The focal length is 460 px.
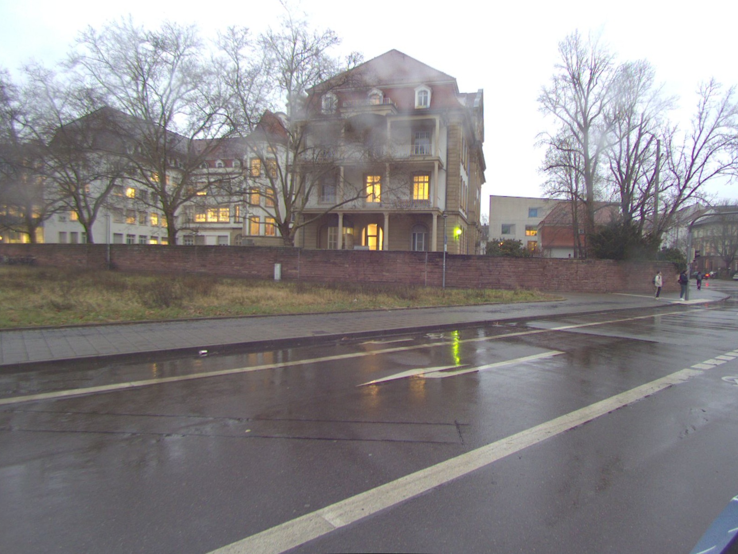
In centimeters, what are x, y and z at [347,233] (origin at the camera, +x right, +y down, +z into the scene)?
(-197, -395, 4316)

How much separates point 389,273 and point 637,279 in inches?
722

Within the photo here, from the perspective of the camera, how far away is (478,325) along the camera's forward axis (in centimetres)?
1317

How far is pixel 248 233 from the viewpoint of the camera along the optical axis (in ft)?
230

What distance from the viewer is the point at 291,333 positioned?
9.84 m

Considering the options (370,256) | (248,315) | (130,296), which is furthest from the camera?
(370,256)

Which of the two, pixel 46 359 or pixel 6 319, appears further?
pixel 6 319

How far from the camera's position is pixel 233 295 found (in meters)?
14.5

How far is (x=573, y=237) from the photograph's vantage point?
6616 cm

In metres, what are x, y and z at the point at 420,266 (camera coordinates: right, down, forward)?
(3.46, -0.69, 30.68)

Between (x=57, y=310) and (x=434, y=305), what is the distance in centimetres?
1107

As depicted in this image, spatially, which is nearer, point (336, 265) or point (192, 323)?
point (192, 323)

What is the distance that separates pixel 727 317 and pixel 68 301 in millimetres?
20779

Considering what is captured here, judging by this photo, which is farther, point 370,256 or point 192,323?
point 370,256

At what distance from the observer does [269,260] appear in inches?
1330

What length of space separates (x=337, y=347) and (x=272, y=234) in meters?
63.5

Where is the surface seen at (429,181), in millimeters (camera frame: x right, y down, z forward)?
(5724, -8747, 43179)

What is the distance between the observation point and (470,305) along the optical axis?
17.1 m

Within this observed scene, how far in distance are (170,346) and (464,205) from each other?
144 feet

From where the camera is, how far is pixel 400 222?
144 feet

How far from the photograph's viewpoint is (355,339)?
32.6ft

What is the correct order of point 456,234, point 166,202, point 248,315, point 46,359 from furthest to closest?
point 456,234
point 166,202
point 248,315
point 46,359

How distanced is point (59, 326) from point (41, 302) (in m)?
2.29
